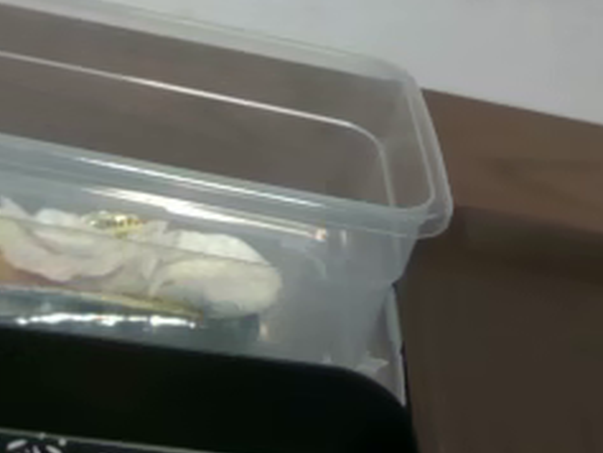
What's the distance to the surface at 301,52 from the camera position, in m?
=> I'd estimate 0.376 m.
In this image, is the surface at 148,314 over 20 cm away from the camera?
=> Yep
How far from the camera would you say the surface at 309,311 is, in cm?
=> 31.3 cm.
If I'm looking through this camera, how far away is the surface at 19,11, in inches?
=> Close to 14.3 in.
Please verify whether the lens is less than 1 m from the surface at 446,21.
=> Yep
